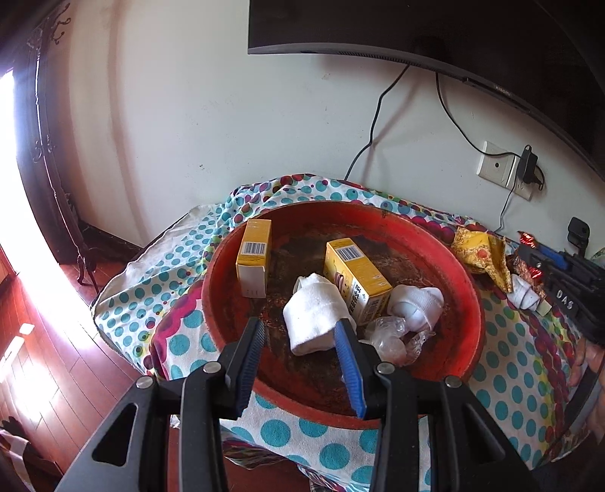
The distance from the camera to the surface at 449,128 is 13.9 inches.
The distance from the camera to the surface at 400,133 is 16.1 inches.
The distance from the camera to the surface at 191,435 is 1.7 inches.
